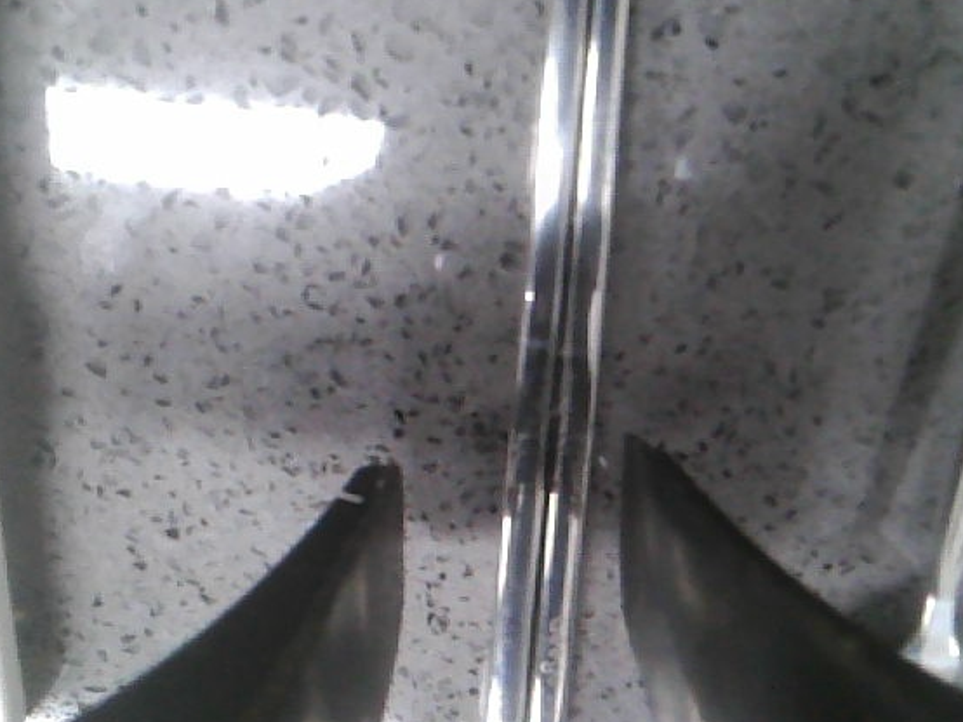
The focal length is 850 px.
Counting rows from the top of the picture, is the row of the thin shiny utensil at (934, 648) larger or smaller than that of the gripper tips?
larger

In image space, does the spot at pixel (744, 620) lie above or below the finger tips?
below

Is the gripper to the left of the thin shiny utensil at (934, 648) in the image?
yes

